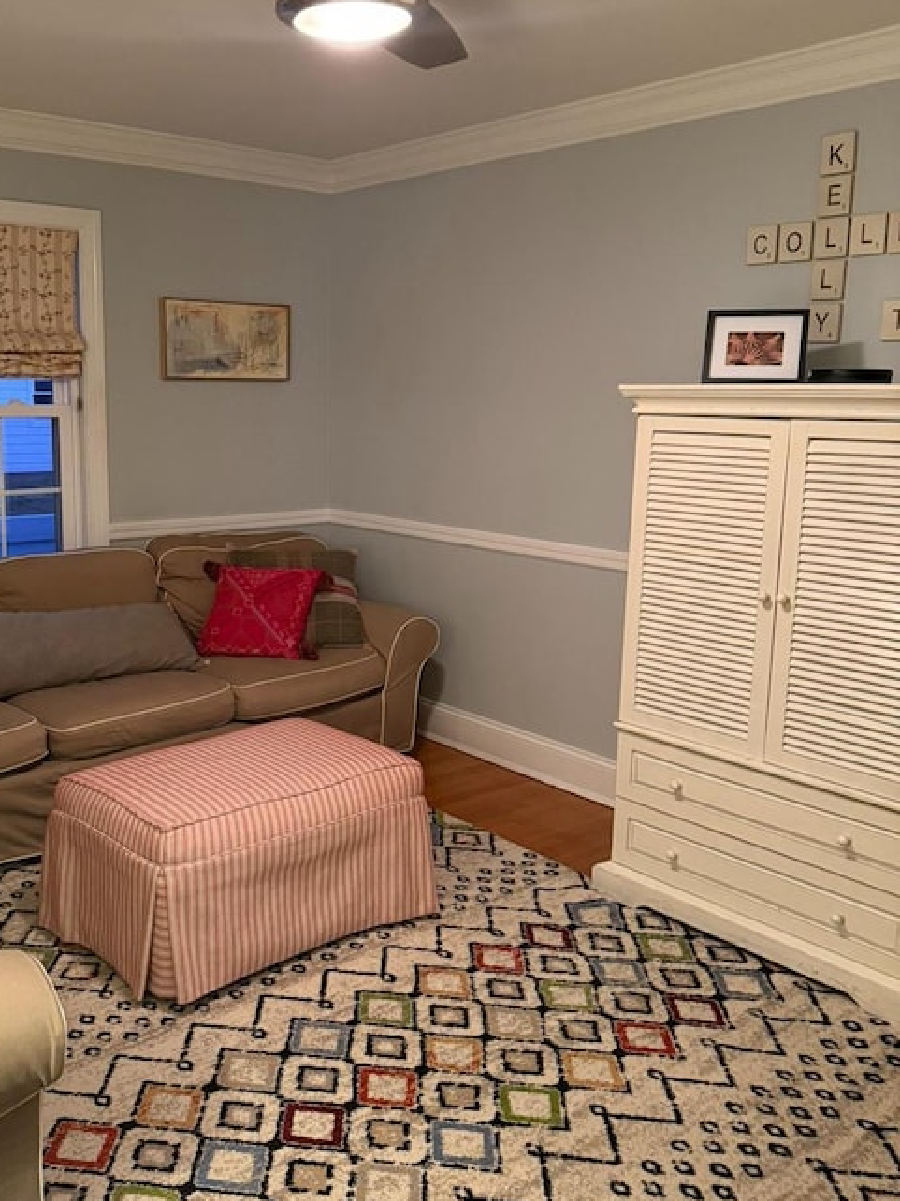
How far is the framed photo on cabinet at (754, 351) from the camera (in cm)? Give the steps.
Opposite edges: (704, 346), (807, 346)
Physical span ≈ 32.0 cm
Span in pixels = 807 − 704 = 103 px
Focal length ≈ 1090 px
Depth = focal length × physical span / span in pixels = 1090 × 32.0 / 103 = 338.6 cm
